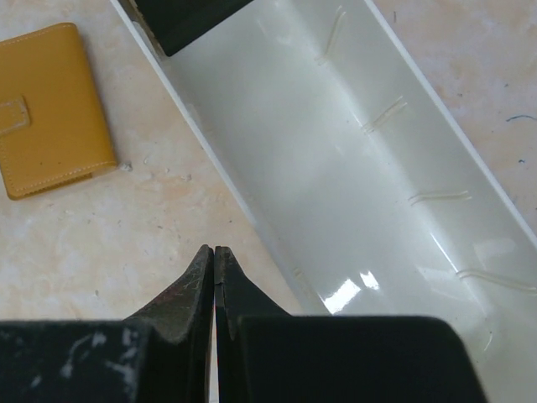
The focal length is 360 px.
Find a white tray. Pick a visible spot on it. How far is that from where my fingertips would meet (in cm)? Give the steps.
Where the fingertips would meet: pixel (216, 254), depth ≈ 14.9 cm
White tray: pixel (394, 232), depth ≈ 23.4 cm
Ahead = object depth - fingertip depth = 23.4 - 14.9 = 8.5 cm
Right of the fingertips ≈ 11.3 cm
Down from the fingertips ≈ -0.2 cm
Distance = sqrt(ahead^2 + right^2 + down^2) = sqrt(8.5^2 + 11.3^2 + (-0.2)^2) = 14.1 cm
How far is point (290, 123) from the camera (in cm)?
24.3
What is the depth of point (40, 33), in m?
0.242
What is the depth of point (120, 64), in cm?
25.5
